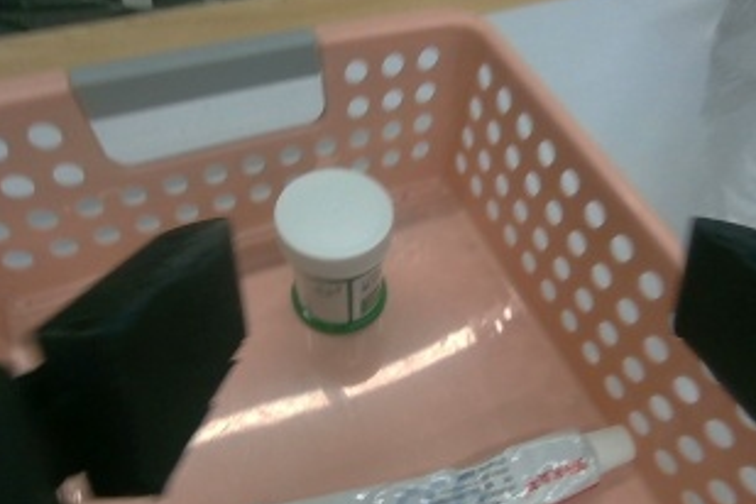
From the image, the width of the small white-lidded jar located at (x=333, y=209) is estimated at 3 cm.
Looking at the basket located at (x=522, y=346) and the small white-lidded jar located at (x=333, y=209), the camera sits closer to the small white-lidded jar.
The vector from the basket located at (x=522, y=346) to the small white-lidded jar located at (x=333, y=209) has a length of 10 cm.
